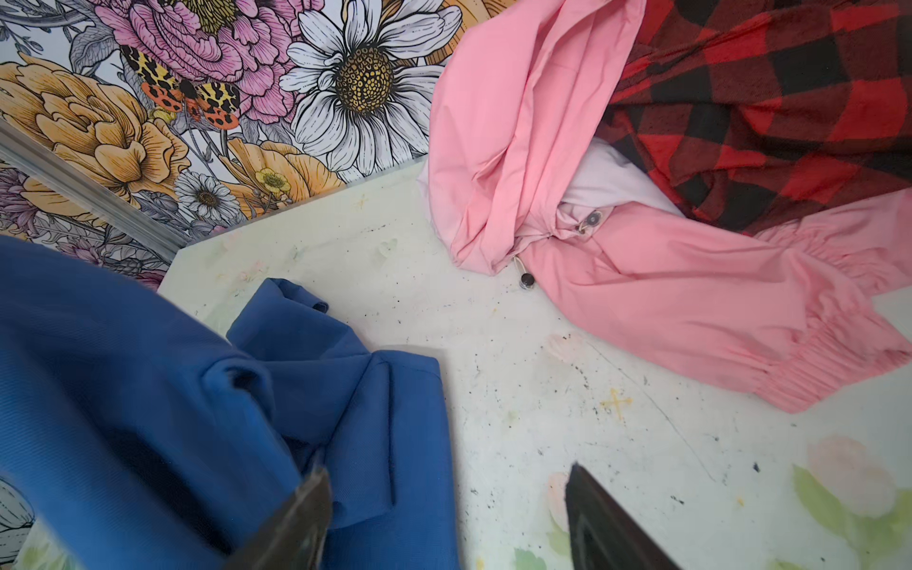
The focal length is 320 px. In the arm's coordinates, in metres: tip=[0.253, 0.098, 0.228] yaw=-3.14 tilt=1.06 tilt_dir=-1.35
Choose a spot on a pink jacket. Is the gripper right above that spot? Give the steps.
Pink jacket: pixel (752, 313)
Spot straight below the gripper: (539, 499)
Error right in the picture ≈ 0.167 m
Error up in the picture ≈ 0.100 m
Picture right, in the arm's axes = (cos(yaw), sin(yaw)) = (cos(-3.14), sin(-3.14)) = (-1.000, -0.002)
Picture up, in the arm's axes = (-sin(yaw), cos(yaw)) = (0.002, -1.000)
Move = error right × picture right + error up × picture up = 0.167 × (-1.000, -0.002) + 0.100 × (0.002, -1.000) = (-0.167, -0.100) m
New position = tip + move = (0.253, 0.098) + (-0.167, -0.100) = (0.086, -0.002) m
Distance to move = √((-0.167)² + (-0.100)²) = 0.195 m
Lined up (within 0.02 m)? 0.195 ≥ 0.02, so no
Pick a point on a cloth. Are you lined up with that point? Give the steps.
Cloth: pixel (758, 111)
Spot straight below the gripper: (539, 499)
Error right in the picture ≈ 0.218 m
Error up in the picture ≈ 0.241 m
Picture right, in the arm's axes = (cos(yaw), sin(yaw)) = (cos(-3.14), sin(-3.14)) = (-1.000, -0.002)
Picture up, in the arm's axes = (-sin(yaw), cos(yaw)) = (0.002, -1.000)
Move = error right × picture right + error up × picture up = 0.218 × (-1.000, -0.002) + 0.241 × (0.002, -1.000) = (-0.218, -0.241) m
New position = tip + move = (0.253, 0.098) + (-0.218, -0.241) = (0.035, -0.143) m
Distance to move = √((-0.218)² + (-0.241)²) = 0.325 m
Lined up (within 0.02 m)? 0.325 ≥ 0.02, so no
